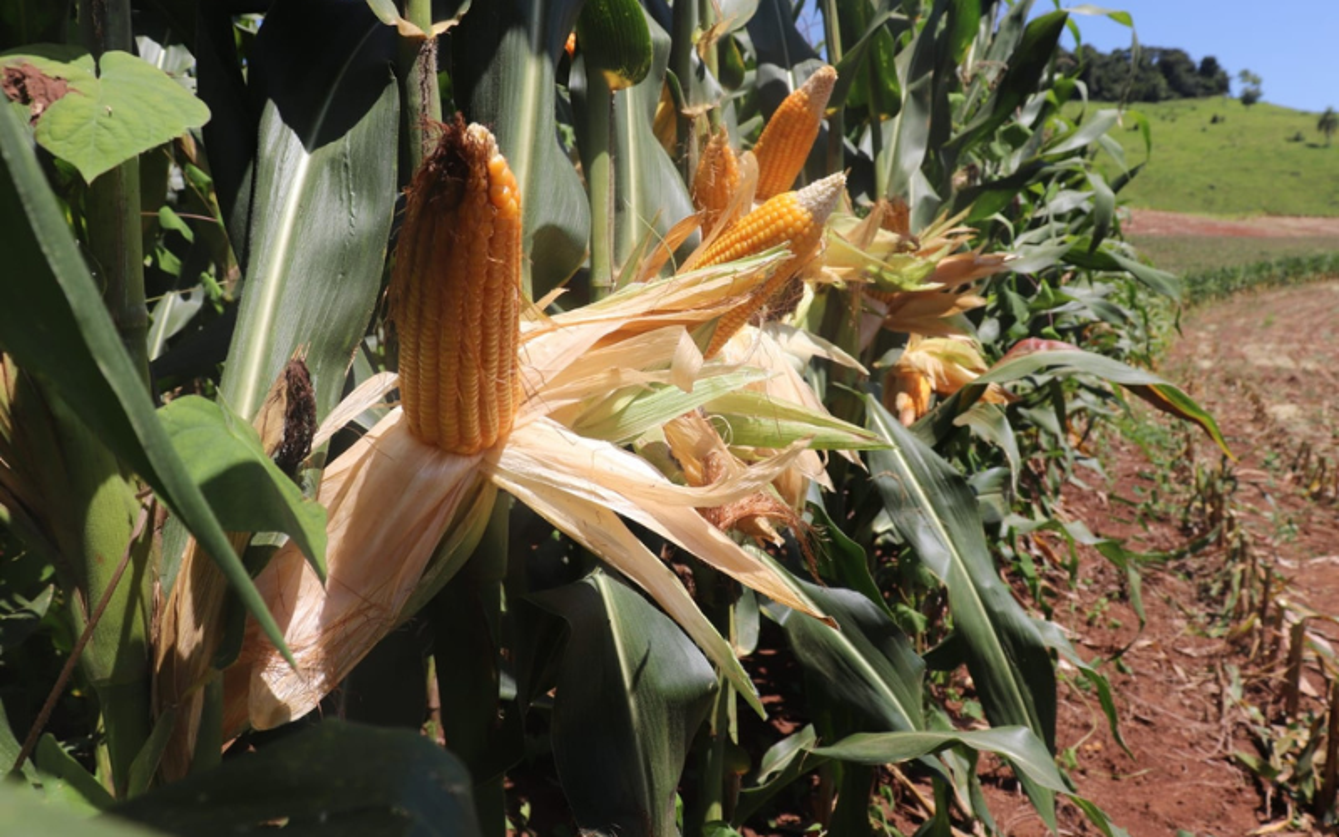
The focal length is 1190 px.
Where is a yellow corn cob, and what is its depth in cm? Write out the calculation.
Position in the image: (461, 293)
Opposite edges: (457, 451), (461, 119)
Apparent size = √((461 - 457)² + (451 - 119)²) = 332 px
Real size ≈ 14.2 cm
Distance from the camera = focal length · real size / apparent size = 1190 · 14.2 / 332 = 50.9 cm
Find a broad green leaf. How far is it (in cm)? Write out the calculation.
Position in the image: (966, 585)
Opposite edges: (876, 400), (1053, 819)
Apparent size = √((1053 - 876)² + (819 - 400)²) = 455 px
Real size ≈ 38.3 cm
Distance from the camera = focal length · real size / apparent size = 1190 · 38.3 / 455 = 100.2 cm
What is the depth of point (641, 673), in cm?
68.0
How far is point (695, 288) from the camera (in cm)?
62.8
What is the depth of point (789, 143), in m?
0.912
